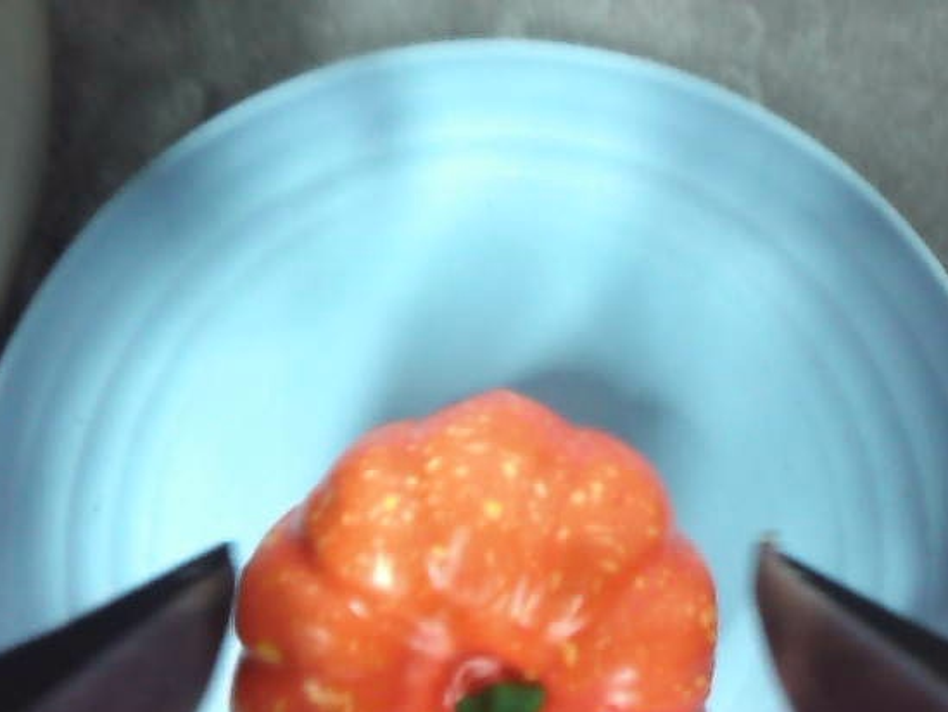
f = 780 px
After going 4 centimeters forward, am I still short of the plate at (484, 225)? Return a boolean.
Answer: true
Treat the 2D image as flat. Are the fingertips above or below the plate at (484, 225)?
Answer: below
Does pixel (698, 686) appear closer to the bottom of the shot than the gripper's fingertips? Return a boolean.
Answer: true
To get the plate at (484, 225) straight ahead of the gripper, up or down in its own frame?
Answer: up
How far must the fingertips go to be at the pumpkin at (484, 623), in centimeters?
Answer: 2.2 centimeters
